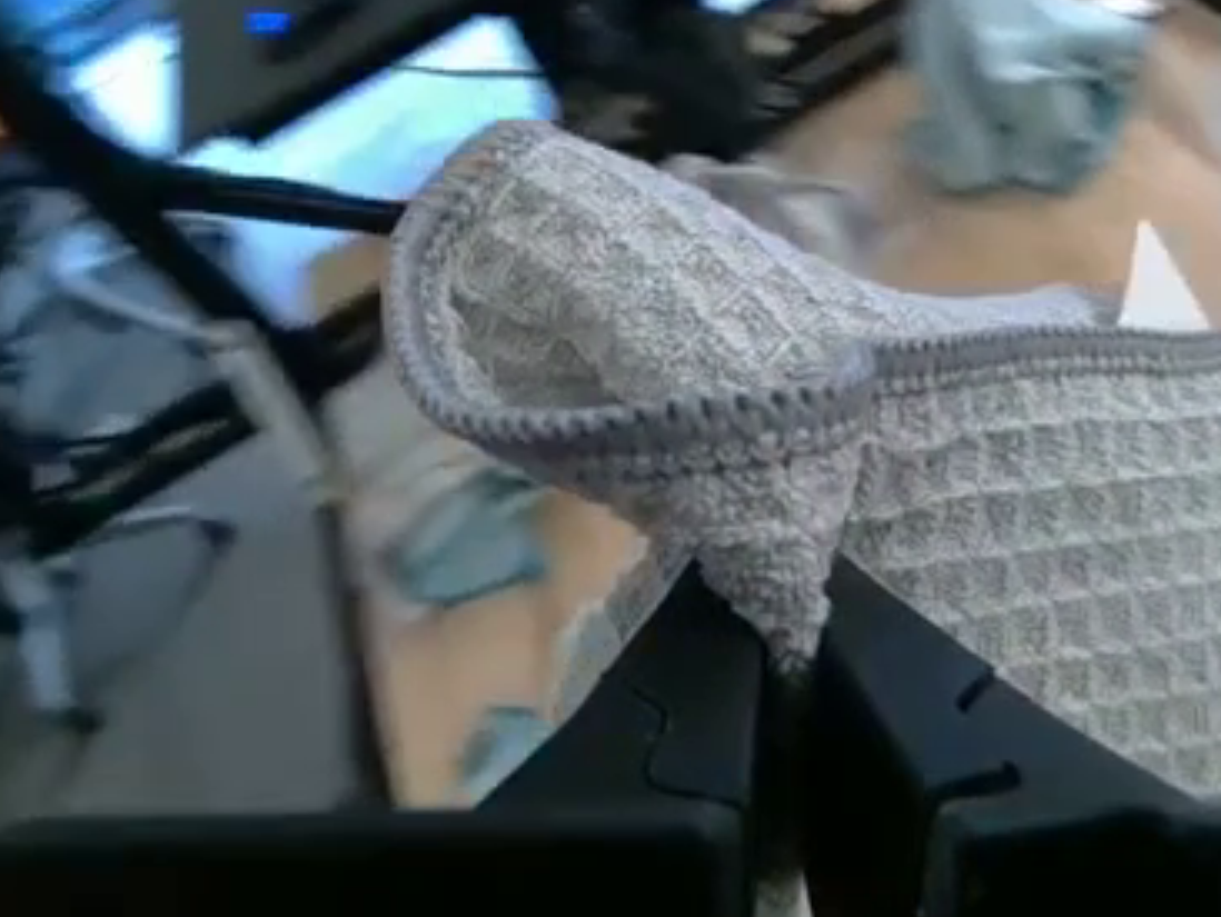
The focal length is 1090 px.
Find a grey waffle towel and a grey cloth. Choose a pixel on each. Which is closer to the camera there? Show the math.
Grey waffle towel: at (1032, 455), depth ≈ 13.2 cm
Grey cloth: at (1025, 55), depth ≈ 70.6 cm
Comparison: 13.2 < 70.6
Closer to the camera: grey waffle towel
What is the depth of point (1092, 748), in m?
0.07
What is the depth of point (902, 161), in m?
0.80
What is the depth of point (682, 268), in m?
0.10
